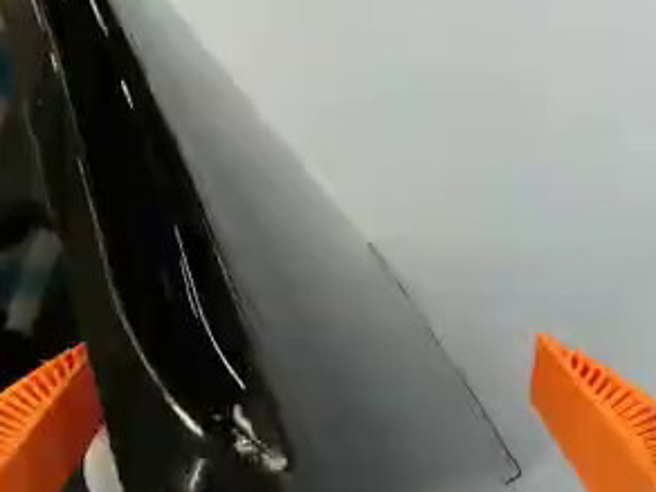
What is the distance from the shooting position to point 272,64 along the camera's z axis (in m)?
1.271

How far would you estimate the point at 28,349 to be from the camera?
2.150ft

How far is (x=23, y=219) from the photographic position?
72.1cm

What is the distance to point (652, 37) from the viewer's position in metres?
0.964

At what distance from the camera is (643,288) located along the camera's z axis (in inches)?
32.20

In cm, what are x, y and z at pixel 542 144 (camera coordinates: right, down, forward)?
(38.7, -18.3, 95.9)

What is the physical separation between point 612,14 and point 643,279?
1.745ft

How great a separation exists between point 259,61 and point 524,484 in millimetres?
1044

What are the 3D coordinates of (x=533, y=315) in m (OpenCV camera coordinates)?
(0.327, 0.110, 0.856)

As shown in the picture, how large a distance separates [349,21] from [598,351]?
88.1 centimetres

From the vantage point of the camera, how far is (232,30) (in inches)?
53.93

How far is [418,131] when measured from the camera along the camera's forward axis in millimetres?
1055

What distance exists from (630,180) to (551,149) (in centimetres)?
13.8

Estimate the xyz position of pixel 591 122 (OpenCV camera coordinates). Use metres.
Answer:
(0.469, -0.220, 0.942)

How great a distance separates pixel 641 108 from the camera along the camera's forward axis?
3.034 feet

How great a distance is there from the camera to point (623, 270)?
837 mm

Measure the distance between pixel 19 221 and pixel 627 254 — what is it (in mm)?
899
